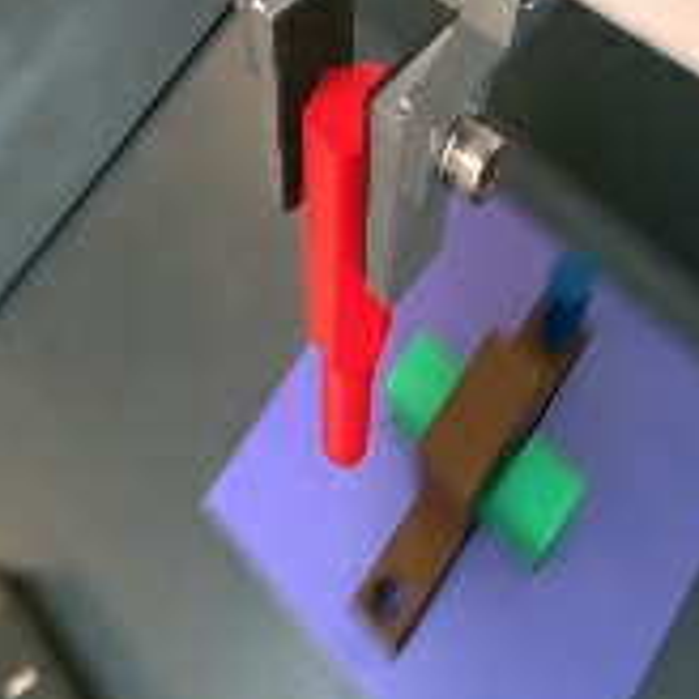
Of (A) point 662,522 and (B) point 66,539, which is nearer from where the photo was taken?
(A) point 662,522

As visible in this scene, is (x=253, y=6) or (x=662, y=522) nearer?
(x=253, y=6)

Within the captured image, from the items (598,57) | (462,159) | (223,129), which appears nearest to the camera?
(462,159)

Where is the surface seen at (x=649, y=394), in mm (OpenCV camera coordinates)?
(170, 19, 383)

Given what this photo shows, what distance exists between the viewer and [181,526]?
45.0 cm

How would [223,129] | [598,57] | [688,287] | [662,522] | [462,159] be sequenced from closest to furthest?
[462,159] → [662,522] → [598,57] → [688,287] → [223,129]

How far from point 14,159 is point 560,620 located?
0.458 metres

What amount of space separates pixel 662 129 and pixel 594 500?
0.574 feet

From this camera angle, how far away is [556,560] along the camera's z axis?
364mm

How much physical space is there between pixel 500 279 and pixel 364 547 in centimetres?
14.8

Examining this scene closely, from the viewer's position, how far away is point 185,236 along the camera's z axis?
513 mm

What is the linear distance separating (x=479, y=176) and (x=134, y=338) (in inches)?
16.68

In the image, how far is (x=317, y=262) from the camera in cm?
15.7

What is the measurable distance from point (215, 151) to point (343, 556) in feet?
0.914

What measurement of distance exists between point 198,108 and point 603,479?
1.233 ft

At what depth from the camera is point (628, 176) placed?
1.473ft

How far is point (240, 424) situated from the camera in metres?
0.466

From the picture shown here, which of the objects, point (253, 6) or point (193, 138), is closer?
point (253, 6)

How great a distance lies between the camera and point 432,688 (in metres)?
0.354

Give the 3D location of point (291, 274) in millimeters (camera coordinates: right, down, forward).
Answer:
(-43, -41, 493)

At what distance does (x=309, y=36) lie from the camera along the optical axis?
133mm

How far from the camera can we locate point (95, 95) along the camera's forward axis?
527 mm

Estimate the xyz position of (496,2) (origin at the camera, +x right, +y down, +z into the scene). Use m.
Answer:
(0.022, -0.040, 0.103)
